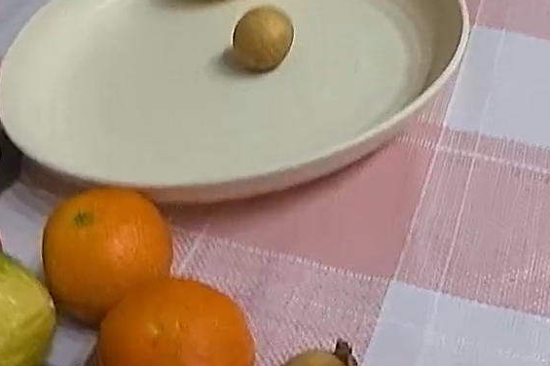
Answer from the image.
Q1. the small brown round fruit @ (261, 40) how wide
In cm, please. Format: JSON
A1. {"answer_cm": 2.4}

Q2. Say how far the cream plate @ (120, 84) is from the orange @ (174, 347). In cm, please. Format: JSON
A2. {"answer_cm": 15.3}

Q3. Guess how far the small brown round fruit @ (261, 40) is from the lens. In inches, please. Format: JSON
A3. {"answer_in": 8.8}

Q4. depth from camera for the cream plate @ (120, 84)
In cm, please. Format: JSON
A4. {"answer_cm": 23.6}

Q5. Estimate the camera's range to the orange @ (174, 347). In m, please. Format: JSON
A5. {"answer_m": 0.124}

